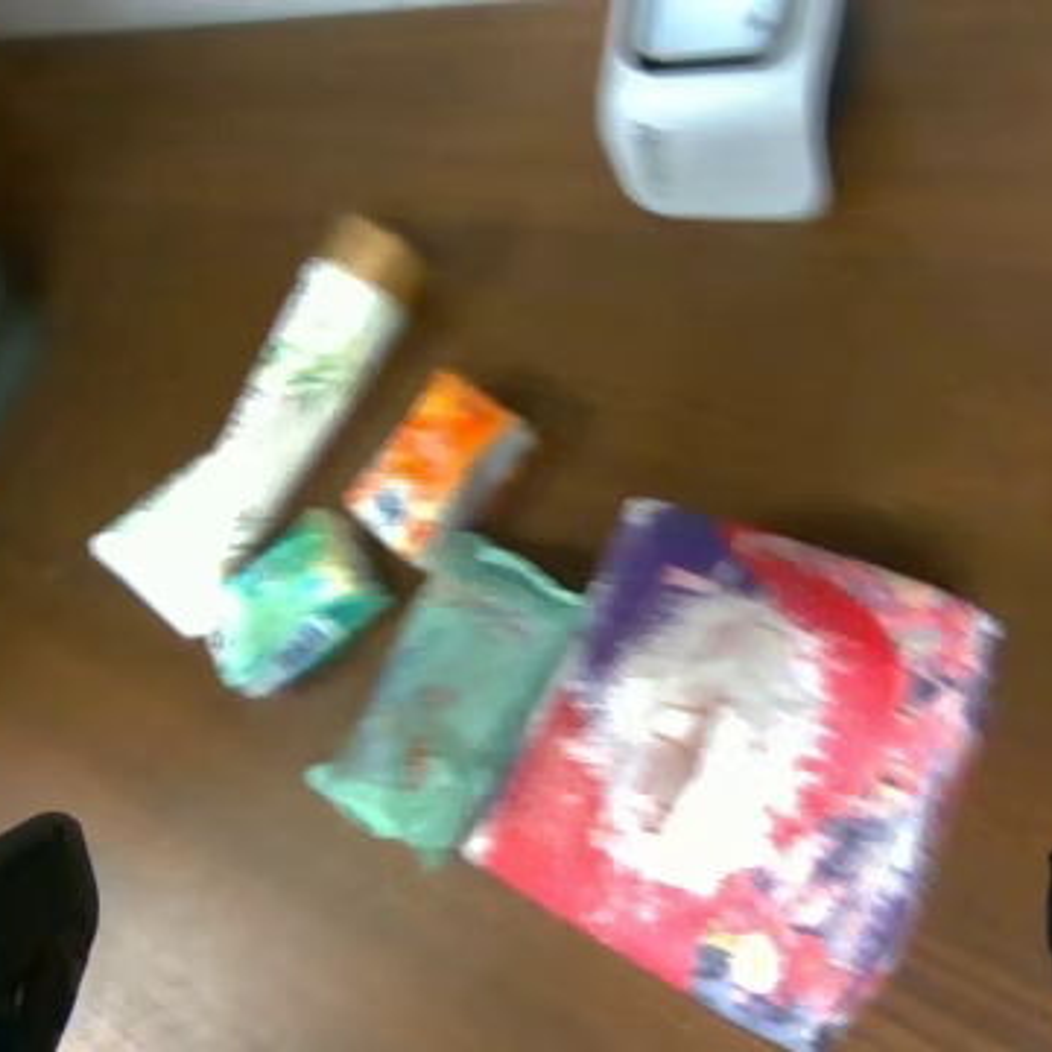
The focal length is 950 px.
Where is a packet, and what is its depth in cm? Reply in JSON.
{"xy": [492, 623], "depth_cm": 34.8}
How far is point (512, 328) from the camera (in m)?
0.452
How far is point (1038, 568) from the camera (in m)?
0.312
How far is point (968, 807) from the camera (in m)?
0.295
